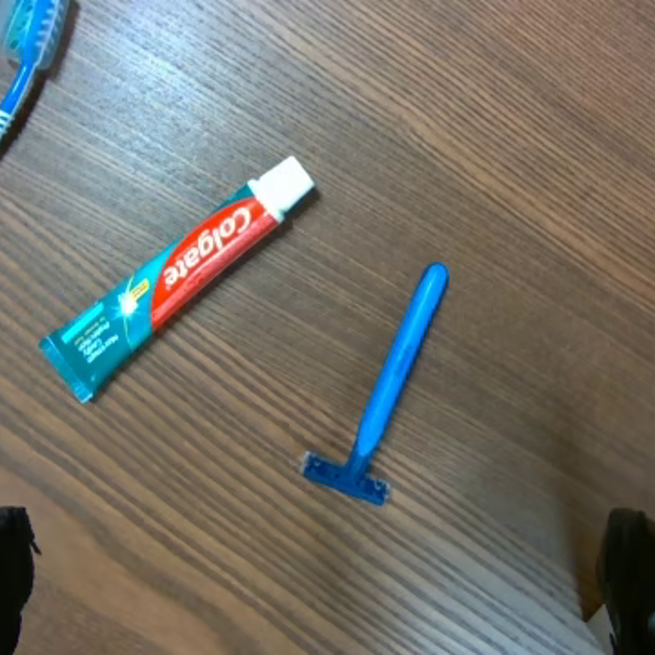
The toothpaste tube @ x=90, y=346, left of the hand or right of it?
left

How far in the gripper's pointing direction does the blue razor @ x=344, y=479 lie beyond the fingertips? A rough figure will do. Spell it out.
one hundred forty millimetres

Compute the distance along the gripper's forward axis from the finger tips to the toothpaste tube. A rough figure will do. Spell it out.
one hundred sixty-one millimetres

